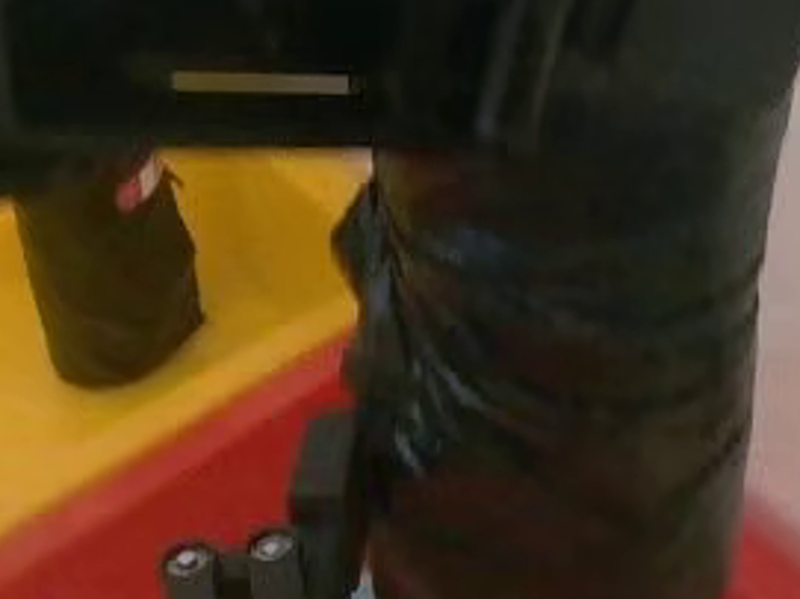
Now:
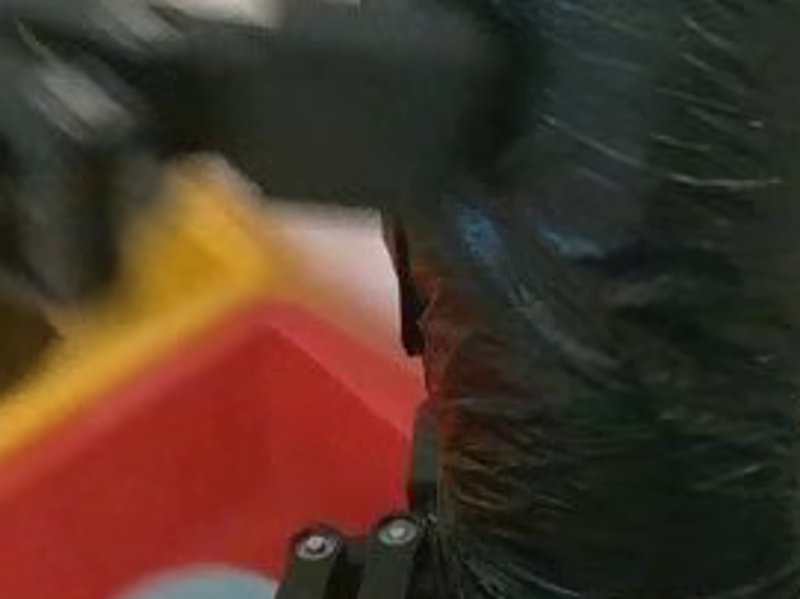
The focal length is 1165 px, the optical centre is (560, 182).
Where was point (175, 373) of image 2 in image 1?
[337, 370]
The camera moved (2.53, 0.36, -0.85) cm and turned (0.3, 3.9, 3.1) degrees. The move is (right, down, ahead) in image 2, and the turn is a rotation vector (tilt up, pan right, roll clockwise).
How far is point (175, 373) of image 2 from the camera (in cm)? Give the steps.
Match in image 1: (337, 370)
Lens distortion: small
Without the rotation = (337, 370) rotated by (-0.3, -3.9, -3.1) degrees = (264, 393)
Shift in x = 264 - 175 = 89 px
Pixels from centre = 264 - 560 = -296 px
Depth = (focal length × move right - pixels from centre × move ahead) / shift = (1165 × 2.53 - (-296) × (-0.85)) / 89 = (2947.45 - 251.6) / 89 = 2695.85 / 89 = 30.3 cm
